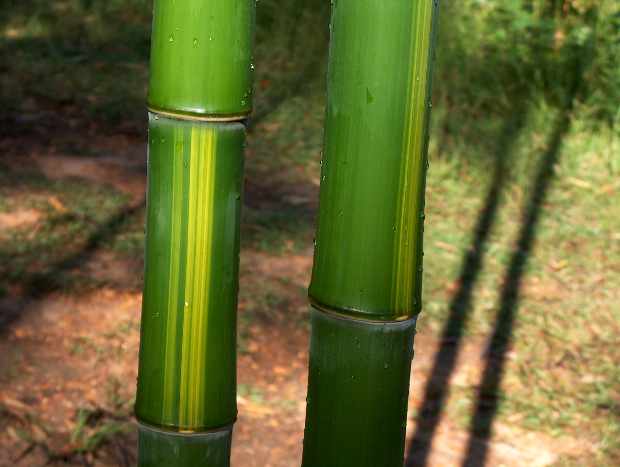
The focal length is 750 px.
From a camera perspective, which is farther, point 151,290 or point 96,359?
point 96,359

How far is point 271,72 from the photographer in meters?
4.47

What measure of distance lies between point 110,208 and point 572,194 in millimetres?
2088

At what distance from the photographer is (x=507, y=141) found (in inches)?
153

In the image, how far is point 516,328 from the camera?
8.77ft

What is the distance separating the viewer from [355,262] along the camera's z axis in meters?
0.83

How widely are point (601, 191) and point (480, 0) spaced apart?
156 centimetres

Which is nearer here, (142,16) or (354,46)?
(354,46)

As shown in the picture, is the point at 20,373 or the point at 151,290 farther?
the point at 20,373

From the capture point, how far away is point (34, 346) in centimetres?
225

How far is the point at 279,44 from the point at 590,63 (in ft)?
5.99

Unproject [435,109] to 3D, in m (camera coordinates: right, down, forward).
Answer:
(0.68, -0.67, 4.08)

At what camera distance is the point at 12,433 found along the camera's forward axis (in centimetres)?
186

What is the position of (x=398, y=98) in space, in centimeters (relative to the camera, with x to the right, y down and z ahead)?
(9, -14, 77)

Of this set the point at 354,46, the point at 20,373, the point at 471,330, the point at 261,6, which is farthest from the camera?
the point at 261,6

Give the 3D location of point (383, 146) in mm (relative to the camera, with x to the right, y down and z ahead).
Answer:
(77, -91, 786)

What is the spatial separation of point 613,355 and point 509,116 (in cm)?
187

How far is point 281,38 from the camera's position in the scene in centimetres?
466

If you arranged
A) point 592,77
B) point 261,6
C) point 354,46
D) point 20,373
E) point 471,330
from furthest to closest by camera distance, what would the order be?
point 261,6, point 592,77, point 471,330, point 20,373, point 354,46

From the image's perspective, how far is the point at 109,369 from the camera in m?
2.21

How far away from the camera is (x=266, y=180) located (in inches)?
140

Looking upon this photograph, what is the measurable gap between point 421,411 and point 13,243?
1534mm

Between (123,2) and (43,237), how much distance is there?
2.93 meters
